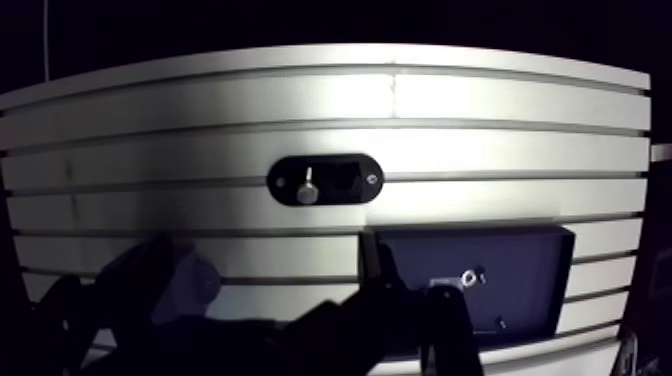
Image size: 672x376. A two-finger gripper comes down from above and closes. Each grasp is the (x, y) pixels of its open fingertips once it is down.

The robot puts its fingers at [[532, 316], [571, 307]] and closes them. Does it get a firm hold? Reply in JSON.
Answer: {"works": false, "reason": "off_balance"}

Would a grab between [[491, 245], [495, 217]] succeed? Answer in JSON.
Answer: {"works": true}

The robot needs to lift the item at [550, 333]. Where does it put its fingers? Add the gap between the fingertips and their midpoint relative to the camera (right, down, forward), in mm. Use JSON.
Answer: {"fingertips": [[497, 252], [502, 210]], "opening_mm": 43, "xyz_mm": [166, 33, 354]}

